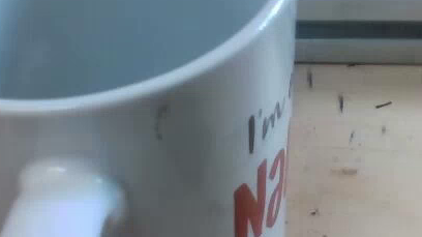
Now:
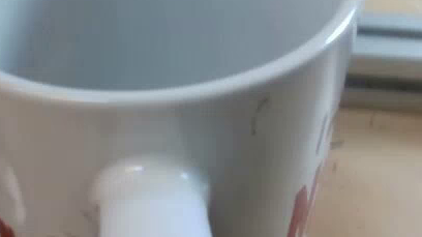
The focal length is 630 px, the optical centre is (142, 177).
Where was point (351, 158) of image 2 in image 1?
[403, 119]
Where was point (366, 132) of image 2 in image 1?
[420, 88]
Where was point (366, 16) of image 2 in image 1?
out of view
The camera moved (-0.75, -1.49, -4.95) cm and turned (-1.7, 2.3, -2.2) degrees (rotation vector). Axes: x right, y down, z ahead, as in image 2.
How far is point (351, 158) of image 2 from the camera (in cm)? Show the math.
Match in image 1: (403, 119)
Lens distortion: small
Without the rotation = (403, 119) rotated by (1.7, -2.3, 2.2) degrees = (377, 111)
Shift in y = 111 − 158 = -47 px
Pixels from centre = 111 − 177 = -66 px
Depth = (focal length × move down − pixels from centre × move ahead) ÷ shift = (630 × (-1.49) − (-66) × (-4.95)) ÷ (-47) = (-938.7 − 326.7) ÷ (-47) = -1265.4 ÷ (-47) = 26.9 cm
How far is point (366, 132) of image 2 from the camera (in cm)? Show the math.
Match in image 1: (420, 88)
Lens distortion: small
Without the rotation = (420, 88) rotated by (1.7, -2.3, 2.2) degrees = (395, 81)
Shift in y = 81 − 132 = -51 px
Pixels from centre = 81 − 177 = -96 px
Depth = (focal length × move down − pixels from centre × move ahead) ÷ shift = (630 × (-1.49) − (-96) × (-4.95)) ÷ (-51) = (-938.7 − 475.2) ÷ (-51) = -1413.9 ÷ (-51) = 27.7 cm
